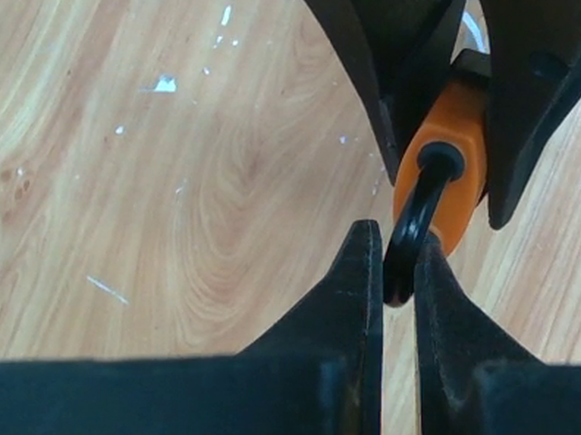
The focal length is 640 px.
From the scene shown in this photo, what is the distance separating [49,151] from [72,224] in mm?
36

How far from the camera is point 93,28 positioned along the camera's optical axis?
0.31 meters

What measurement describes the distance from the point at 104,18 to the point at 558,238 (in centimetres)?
22.6

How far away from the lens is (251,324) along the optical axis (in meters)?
0.28

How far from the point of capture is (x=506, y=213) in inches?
6.68

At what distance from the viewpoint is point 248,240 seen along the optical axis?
11.09 inches

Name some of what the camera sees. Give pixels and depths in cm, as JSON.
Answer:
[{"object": "black shackle", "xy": [410, 223], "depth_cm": 13.2}]

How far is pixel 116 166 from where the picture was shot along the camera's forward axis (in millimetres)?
301

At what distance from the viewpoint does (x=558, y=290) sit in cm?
24.3

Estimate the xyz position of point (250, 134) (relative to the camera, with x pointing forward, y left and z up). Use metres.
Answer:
(0.283, 0.017, 0.037)

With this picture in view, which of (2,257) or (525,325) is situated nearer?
(525,325)

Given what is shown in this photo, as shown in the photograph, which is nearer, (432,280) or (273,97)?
(432,280)

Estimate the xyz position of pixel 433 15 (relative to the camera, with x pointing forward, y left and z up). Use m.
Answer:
(0.153, -0.036, 0.051)

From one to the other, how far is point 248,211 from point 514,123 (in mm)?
164

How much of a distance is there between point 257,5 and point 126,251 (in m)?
0.12

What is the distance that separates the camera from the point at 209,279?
28.6 cm

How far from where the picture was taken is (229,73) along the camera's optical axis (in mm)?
287

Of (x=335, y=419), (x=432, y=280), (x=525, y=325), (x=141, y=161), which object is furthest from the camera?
(x=141, y=161)
